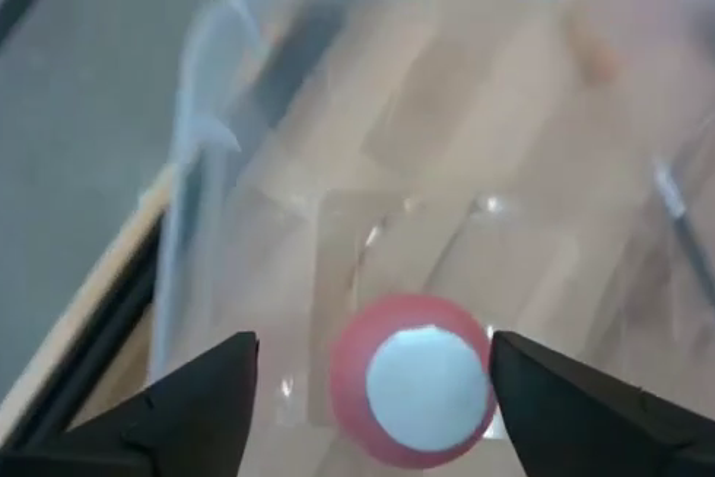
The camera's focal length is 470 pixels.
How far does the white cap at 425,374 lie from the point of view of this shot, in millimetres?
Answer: 108 mm
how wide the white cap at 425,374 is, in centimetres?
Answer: 2.8 cm
